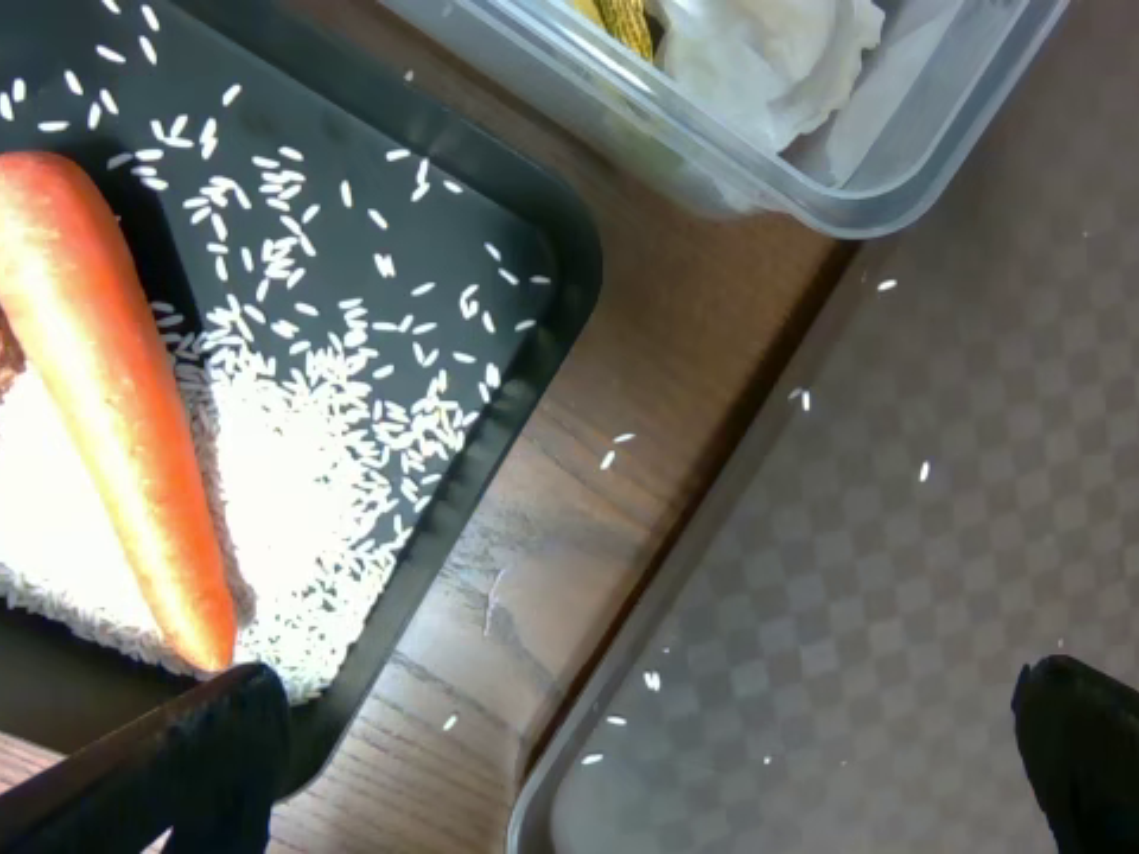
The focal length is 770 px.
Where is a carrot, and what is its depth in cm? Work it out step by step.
Position in the image: (51, 250)
Edge pixels: (4, 155), (234, 618)
Apparent size = √((234 - 4)² + (618 - 155)²) = 517 px
Actual size ≈ 13.0 cm
Depth = focal length × actual size / apparent size = 770 × 13.0 / 517 = 19.4 cm
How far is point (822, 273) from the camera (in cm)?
24.5
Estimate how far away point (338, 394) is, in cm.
22.5
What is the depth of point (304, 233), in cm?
21.7
